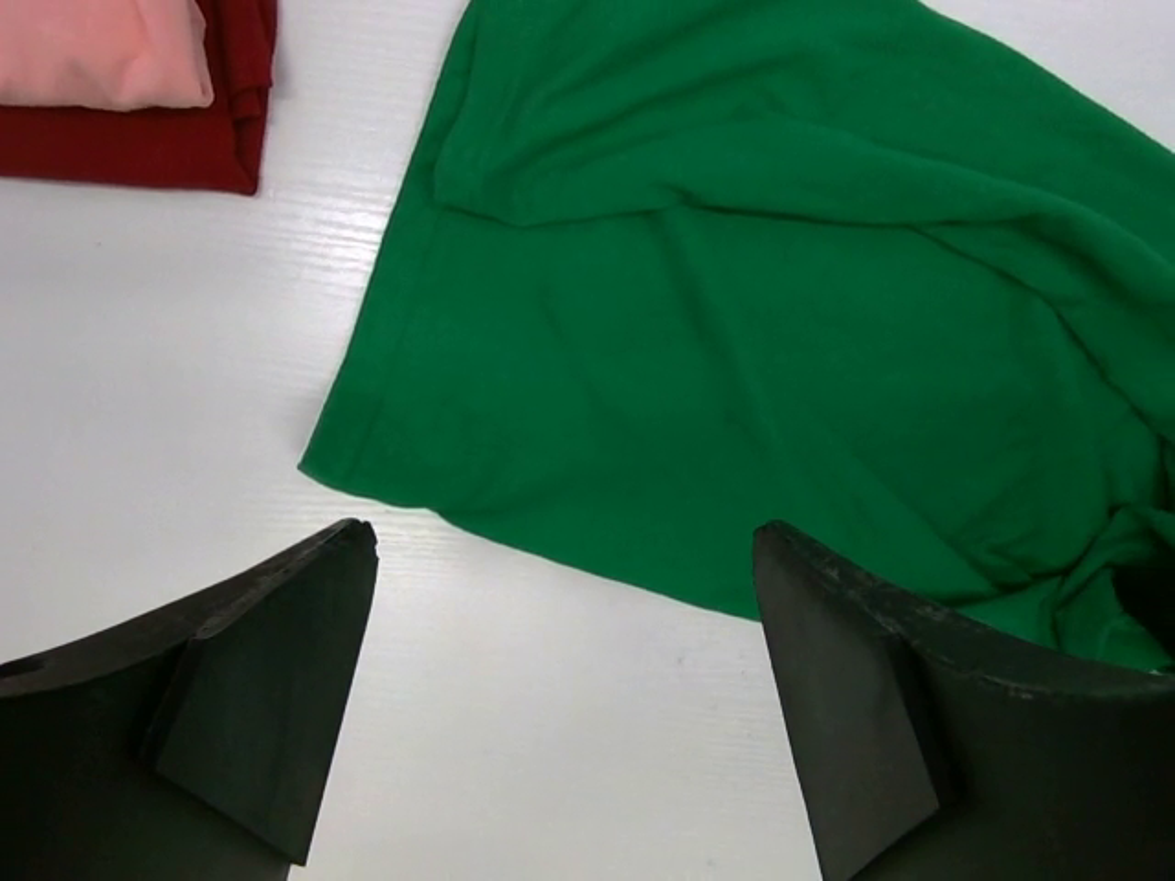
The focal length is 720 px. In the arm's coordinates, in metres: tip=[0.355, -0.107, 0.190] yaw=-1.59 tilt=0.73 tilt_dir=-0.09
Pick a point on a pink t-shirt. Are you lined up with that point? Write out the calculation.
Pink t-shirt: at (70, 54)
Going straight down, the gripper lands at: (553, 426)
Gap right in the image ~ -0.165 m
Gap up in the image ~ 0.136 m
Image right, in the arm's axes = (cos(yaw), sin(yaw)) = (cos(-1.59), sin(-1.59)) = (-0.019, -1.000)
Image up, in the arm's axes = (-sin(yaw), cos(yaw)) = (1.000, -0.019)
Move = gap right * image right + gap up * image up = -0.165 * (-0.019, -1.000) + 0.136 * (1.000, -0.019) = (0.139, 0.162) m
New position = tip + move = (0.355, -0.107) + (0.139, 0.162) = (0.494, 0.055) m
Length of the move = sqrt(0.139**2 + 0.162**2) = 0.213 m
Lined up (within 0.02 m)? 0.213 >= 0.02, so no
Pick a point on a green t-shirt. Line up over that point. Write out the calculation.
Green t-shirt: at (731, 265)
Going straight down, the gripper lands at: (553, 426)
Gap right in the image ~ 0.077 m
Gap up in the image ~ 0.068 m
Image right, in the arm's axes = (cos(yaw), sin(yaw)) = (cos(-1.59), sin(-1.59)) = (-0.019, -1.000)
Image up, in the arm's axes = (-sin(yaw), cos(yaw)) = (1.000, -0.019)
Move = gap right * image right + gap up * image up = 0.077 * (-0.019, -1.000) + 0.068 * (1.000, -0.019) = (0.067, -0.078) m
New position = tip + move = (0.355, -0.107) + (0.067, -0.078) = (0.422, -0.185) m
Length of the move = sqrt(0.067**2 + (-0.078)**2) = 0.103 m
Lined up already (within 0.02 m)? 0.103 >= 0.02, so no
